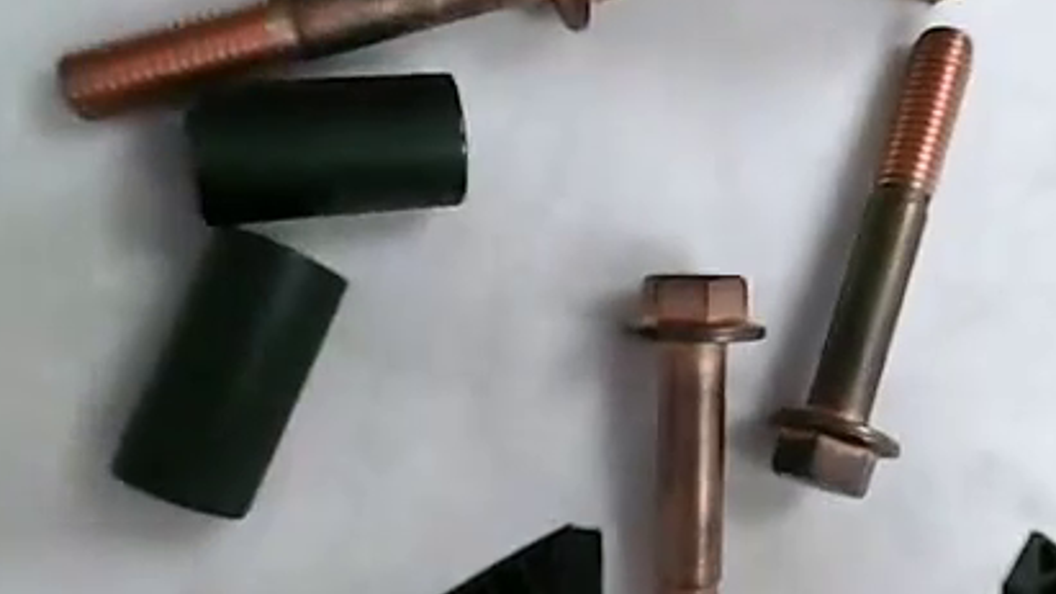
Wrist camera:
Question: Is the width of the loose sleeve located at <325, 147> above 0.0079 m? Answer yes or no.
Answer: yes

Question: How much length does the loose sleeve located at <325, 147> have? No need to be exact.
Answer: roughly 3 cm

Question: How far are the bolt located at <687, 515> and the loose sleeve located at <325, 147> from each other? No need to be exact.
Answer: roughly 7 cm

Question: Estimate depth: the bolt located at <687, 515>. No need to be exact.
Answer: roughly 18 cm

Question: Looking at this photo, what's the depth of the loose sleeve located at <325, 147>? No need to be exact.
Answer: roughly 15 cm

